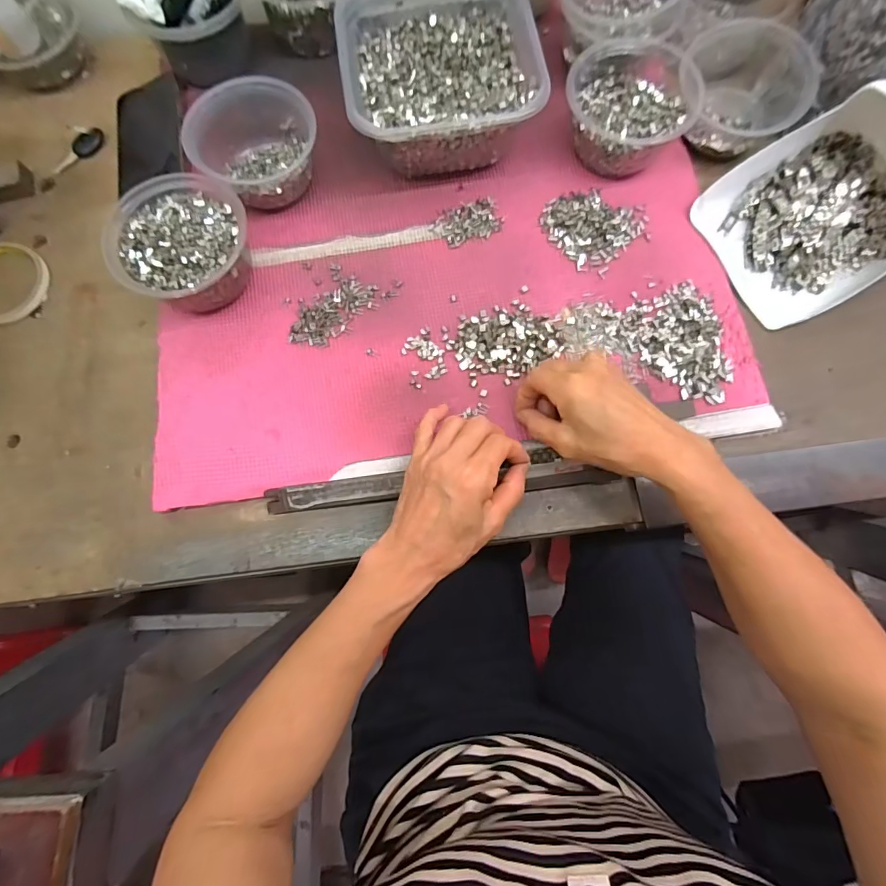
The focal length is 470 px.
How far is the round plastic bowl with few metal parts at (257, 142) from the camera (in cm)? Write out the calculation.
Edges: (180, 142), (315, 142)
Real size ≈ 12.5 cm
Size in the image = 315 - 180 = 135 px
Distance from the camera = focal length × real size / size in the image = 470 × 12.5 / 135 = 43.5 cm
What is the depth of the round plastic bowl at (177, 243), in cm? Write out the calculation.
Edges: (104, 252), (250, 252)
Real size ≈ 13.0 cm
Size in the image = 250 - 104 = 146 px
Distance from the camera = focal length × real size / size in the image = 470 × 13.0 / 146 = 41.8 cm
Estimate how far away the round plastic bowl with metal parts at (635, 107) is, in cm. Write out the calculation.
Edges: (627, 38), (627, 177)
Real size ≈ 13.1 cm
Size in the image = 177 - 38 = 139 px
Distance from the camera = focal length × real size / size in the image = 470 × 13.1 / 139 = 44.3 cm
